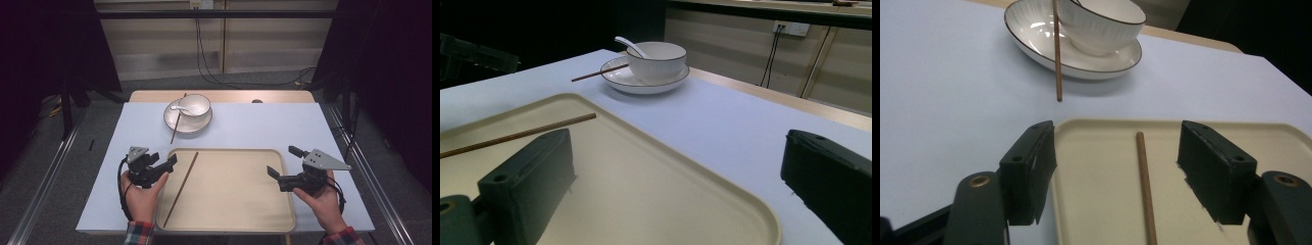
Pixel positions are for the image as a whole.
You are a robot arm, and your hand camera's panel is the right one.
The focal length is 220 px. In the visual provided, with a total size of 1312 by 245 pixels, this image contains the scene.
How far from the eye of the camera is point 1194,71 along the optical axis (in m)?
0.38

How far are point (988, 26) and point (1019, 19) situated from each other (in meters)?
0.04

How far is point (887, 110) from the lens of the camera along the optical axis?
0.562 ft

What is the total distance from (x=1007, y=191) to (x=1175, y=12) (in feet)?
5.15

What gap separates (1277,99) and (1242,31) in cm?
85.6

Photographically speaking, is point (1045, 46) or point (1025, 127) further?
point (1045, 46)

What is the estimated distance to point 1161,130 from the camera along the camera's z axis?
24.9 centimetres

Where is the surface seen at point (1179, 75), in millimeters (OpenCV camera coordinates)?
(136, -77, 357)

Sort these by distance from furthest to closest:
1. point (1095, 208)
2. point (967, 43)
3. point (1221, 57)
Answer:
point (1221, 57)
point (967, 43)
point (1095, 208)

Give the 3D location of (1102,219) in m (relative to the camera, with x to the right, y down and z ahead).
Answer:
(0.005, 0.071, 0.161)

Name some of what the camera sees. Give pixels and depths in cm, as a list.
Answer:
- tray chopstick (1145, 184): 19.0 cm
- bowl (1102, 22): 23.9 cm

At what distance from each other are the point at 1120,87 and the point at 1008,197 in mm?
233

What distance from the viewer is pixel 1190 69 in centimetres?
38.2

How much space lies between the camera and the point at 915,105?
0.18 metres

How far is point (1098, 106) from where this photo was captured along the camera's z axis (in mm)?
248

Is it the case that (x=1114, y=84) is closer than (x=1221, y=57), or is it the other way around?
(x=1114, y=84)

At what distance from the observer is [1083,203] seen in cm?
16.4

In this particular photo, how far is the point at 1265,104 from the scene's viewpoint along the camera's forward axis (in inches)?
15.13
